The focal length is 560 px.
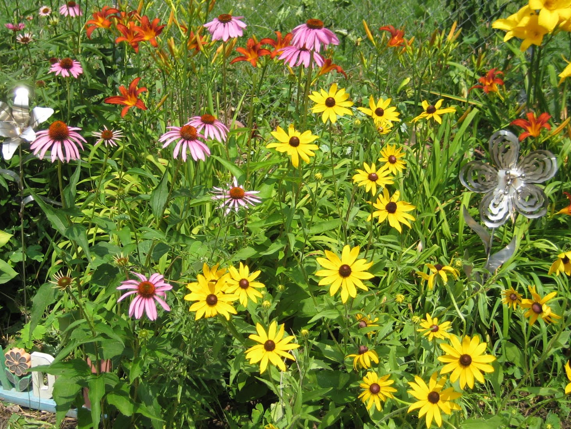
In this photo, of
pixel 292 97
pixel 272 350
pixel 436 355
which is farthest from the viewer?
pixel 292 97

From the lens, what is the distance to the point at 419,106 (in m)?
3.37

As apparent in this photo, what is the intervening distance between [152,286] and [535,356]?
1577 millimetres

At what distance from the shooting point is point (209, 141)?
7.60ft

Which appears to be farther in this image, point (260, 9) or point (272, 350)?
point (260, 9)

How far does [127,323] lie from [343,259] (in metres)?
0.61

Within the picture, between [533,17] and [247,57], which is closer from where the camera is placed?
[533,17]

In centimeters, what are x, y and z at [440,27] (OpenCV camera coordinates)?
(120, -145, 439)

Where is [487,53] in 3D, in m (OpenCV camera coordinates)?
(1.42, -1.13, 4.00)

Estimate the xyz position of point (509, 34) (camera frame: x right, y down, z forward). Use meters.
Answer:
(0.75, -0.61, 1.92)

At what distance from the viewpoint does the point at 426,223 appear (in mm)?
2398

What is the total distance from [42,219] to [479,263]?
6.21 feet

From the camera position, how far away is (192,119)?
5.80 feet

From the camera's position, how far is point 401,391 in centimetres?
168

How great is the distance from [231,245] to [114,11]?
1172 mm

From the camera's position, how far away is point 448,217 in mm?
2581

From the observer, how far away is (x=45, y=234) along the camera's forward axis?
2308 millimetres

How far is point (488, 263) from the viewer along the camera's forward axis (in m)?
1.94

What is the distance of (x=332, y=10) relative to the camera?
15.3 feet

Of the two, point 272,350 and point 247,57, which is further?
point 247,57

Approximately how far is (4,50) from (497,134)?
2436 mm

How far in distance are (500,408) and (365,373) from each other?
40 centimetres

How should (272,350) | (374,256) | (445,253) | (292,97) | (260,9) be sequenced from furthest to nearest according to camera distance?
(260,9)
(292,97)
(445,253)
(374,256)
(272,350)
